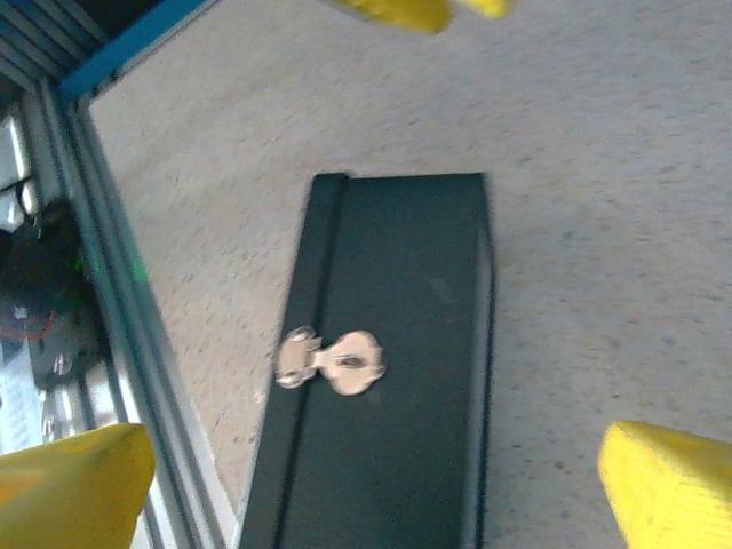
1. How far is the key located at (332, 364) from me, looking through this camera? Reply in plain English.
The camera is separated from the key located at (332, 364) by 166 millimetres.
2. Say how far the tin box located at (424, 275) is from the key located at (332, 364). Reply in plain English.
The distance separating the tin box located at (424, 275) and the key located at (332, 364) is roughly 48 millimetres.
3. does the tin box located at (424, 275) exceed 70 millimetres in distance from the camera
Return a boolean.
true
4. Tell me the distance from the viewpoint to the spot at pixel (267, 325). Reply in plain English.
The spot at pixel (267, 325) lies at roughly 332 millimetres from the camera.
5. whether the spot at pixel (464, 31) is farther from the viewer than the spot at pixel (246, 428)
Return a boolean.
true
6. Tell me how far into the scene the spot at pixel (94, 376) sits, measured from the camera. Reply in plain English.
The distance from the camera to the spot at pixel (94, 376) is 369 millimetres.
